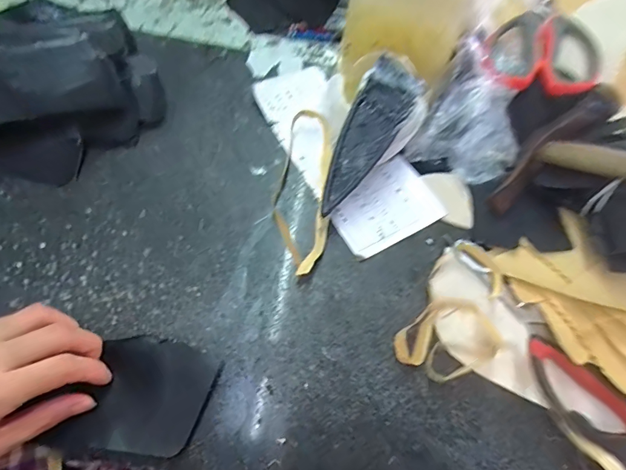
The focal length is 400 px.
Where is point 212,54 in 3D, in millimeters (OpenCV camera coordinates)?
(-107, -193, 422)

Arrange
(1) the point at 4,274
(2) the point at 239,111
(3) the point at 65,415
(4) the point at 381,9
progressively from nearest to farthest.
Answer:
(3) the point at 65,415, (1) the point at 4,274, (4) the point at 381,9, (2) the point at 239,111

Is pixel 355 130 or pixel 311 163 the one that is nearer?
pixel 355 130

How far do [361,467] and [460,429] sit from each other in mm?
75

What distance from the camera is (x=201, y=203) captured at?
34.6 cm

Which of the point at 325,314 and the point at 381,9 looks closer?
the point at 325,314

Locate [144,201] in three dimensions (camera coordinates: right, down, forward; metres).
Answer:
(-0.148, -0.029, 0.347)

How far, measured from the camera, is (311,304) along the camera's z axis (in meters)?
0.313

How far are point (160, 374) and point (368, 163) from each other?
0.227m

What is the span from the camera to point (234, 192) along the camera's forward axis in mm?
355

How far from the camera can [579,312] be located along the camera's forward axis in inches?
11.53

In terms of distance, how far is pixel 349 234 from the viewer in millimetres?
338

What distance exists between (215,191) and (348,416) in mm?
213

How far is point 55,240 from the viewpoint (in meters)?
0.326

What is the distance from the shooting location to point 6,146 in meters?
0.345

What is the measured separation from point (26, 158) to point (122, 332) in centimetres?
18.7

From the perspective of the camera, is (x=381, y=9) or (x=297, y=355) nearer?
(x=297, y=355)

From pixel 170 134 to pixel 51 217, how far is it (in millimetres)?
125

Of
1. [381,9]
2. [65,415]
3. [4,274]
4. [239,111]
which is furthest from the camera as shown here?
[239,111]

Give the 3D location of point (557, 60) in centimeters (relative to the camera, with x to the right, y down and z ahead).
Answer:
(22.9, -16.3, 37.0)

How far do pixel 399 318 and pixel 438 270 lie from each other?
51 mm

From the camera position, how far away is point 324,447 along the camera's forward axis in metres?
0.272

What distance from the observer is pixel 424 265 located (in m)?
0.331
